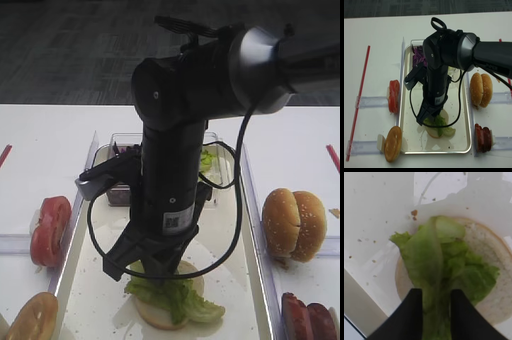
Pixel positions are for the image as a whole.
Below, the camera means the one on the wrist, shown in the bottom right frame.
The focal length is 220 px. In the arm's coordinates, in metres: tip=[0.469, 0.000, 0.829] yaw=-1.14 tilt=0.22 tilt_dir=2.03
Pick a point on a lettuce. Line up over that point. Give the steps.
Lettuce: pixel (442, 273)
Where the gripper would land: (439, 299)
Error right in the image: about 0.000 m
Error up in the image: about 0.013 m
Image right, in the arm's axes = (cos(yaw), sin(yaw)) = (cos(-1.14), sin(-1.14)) = (0.418, -0.909)
Image up, in the arm's axes = (-sin(yaw), cos(yaw)) = (0.909, 0.418)
Move = error right * image right + error up * image up = 0.000 * (0.418, -0.909) + 0.013 * (0.909, 0.418) = (0.012, 0.005) m
Target = tip + move = (0.469, 0.000) + (0.012, 0.005) = (0.481, 0.005) m
Distance to move = sqrt(0.012^2 + 0.005^2) = 0.013 m
Lined up before moving (within 0.02 m)? 0.013 < 0.02, so yes
